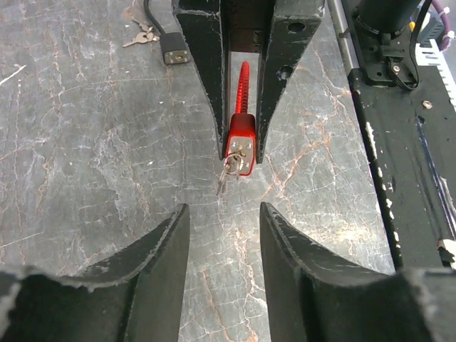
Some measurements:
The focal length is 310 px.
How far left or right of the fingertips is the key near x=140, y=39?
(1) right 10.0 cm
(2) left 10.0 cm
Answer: 2
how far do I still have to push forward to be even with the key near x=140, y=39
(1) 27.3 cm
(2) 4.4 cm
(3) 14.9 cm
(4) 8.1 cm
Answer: 1
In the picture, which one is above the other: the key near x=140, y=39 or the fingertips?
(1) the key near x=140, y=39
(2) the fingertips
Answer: 1
